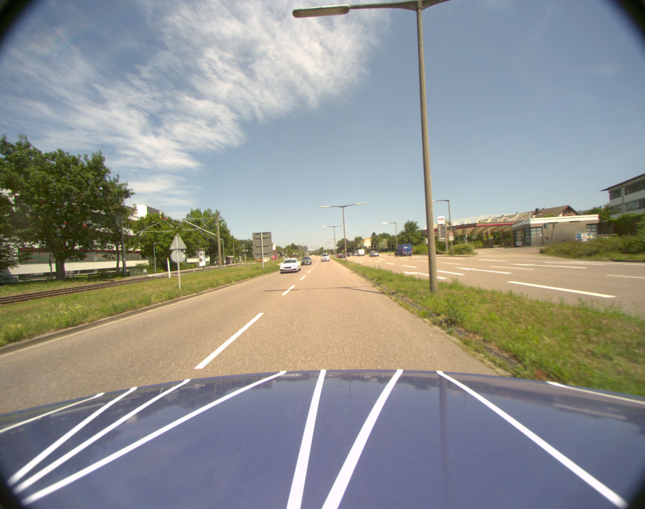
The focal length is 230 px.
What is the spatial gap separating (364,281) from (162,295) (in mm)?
9756

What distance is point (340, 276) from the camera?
55.2 feet

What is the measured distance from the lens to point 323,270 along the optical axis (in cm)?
2394

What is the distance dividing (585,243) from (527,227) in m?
19.8

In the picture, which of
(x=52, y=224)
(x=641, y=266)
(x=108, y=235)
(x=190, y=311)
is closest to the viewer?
(x=190, y=311)

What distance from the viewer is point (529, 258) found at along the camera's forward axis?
71.5 ft

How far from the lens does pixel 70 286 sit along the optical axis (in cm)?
2012

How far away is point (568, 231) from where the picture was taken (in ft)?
117

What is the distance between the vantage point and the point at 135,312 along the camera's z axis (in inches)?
277

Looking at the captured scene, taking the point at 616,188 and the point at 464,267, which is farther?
the point at 616,188

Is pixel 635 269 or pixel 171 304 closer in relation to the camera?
pixel 171 304

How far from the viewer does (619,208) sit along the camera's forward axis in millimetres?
55391

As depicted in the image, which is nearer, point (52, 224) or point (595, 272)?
point (595, 272)

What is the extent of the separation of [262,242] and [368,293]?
21496 millimetres

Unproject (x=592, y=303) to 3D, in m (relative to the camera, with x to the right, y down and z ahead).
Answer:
(7.08, 1.22, 5.96)

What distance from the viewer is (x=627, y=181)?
51.0 metres

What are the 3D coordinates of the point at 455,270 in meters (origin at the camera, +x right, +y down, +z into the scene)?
(9.13, 0.93, 15.74)

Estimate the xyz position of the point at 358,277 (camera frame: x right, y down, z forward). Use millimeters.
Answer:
(2349, 1380, 15142)

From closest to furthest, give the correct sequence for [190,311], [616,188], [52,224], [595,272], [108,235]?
[190,311] → [595,272] → [52,224] → [108,235] → [616,188]

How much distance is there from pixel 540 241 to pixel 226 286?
151 ft

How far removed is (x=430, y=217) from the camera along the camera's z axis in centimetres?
659

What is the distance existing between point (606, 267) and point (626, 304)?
32.2 feet

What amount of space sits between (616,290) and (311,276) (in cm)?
1469
